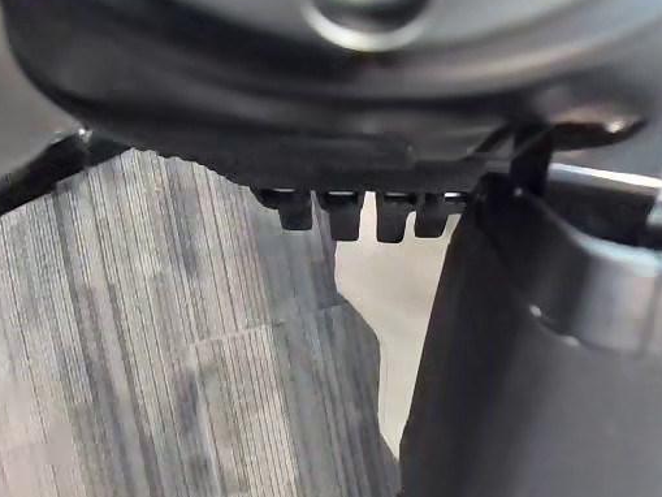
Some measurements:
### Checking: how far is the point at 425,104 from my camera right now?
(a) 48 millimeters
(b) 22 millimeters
(a)

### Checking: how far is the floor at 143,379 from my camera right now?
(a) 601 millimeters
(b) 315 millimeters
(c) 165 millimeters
(a)

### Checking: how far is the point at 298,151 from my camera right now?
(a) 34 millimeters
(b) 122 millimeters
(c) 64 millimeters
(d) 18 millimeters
(c)

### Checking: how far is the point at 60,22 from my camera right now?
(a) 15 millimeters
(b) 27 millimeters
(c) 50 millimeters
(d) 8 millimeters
(c)

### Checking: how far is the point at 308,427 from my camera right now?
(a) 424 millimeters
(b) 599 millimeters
(b)

